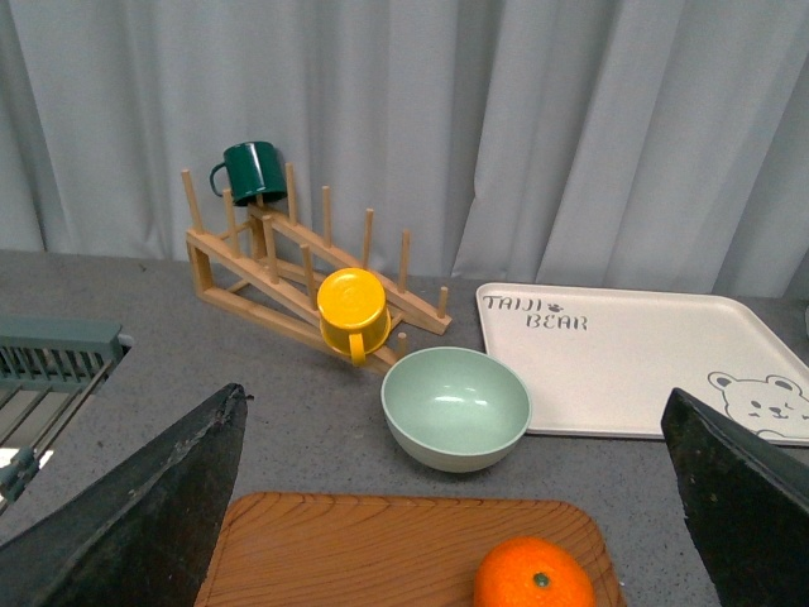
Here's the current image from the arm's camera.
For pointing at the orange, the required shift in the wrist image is down.
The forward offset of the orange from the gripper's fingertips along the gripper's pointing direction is 10 cm.
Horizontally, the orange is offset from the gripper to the right.
